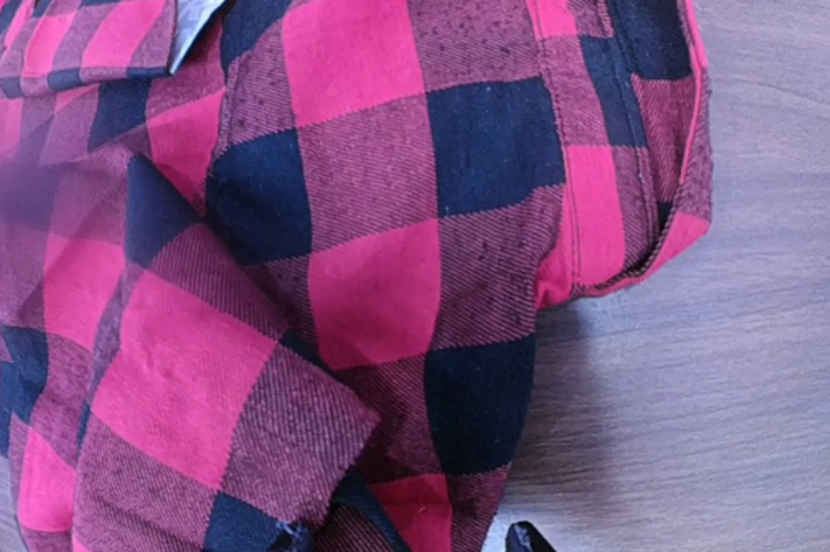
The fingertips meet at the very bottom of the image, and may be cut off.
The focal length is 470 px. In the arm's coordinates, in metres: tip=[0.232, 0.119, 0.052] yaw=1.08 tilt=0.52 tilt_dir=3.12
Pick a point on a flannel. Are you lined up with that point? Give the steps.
Flannel: pixel (213, 375)
Going straight down, the gripper lands at: (410, 548)
Offset right in the picture: about -0.040 m
Offset up in the picture: about 0.040 m
Picture right, in the arm's axes = (cos(yaw), sin(yaw)) = (cos(1.08), sin(1.08)) = (0.471, 0.882)
Picture up, in the arm's axes = (-sin(yaw), cos(yaw)) = (-0.882, 0.471)
Move = offset right * picture right + offset up * picture up = -0.040 * (0.471, 0.882) + 0.040 * (-0.882, 0.471) = (-0.054, -0.016) m
Target = tip + move = (0.232, 0.119) + (-0.054, -0.016) = (0.178, 0.103) m
Distance to move = sqrt((-0.054)^2 + (-0.016)^2) = 0.056 m
Lined up (within 0.02 m)? 0.056 >= 0.02, so no
